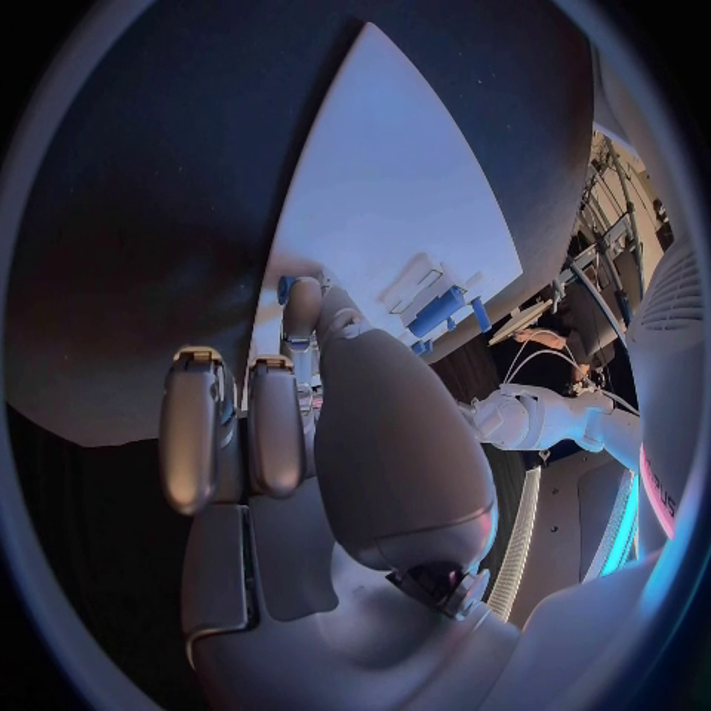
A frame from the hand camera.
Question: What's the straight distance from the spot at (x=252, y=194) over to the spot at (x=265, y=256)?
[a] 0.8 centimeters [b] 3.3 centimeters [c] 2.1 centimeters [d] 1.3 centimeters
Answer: [b]

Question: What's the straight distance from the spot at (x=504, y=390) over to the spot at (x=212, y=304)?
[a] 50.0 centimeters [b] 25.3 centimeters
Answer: [a]

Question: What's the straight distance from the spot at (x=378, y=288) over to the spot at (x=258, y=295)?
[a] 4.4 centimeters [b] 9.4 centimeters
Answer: [b]

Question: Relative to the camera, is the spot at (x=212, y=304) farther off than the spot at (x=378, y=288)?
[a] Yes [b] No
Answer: [b]

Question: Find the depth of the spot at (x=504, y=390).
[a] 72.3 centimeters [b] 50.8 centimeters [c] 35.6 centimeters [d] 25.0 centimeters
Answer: [c]

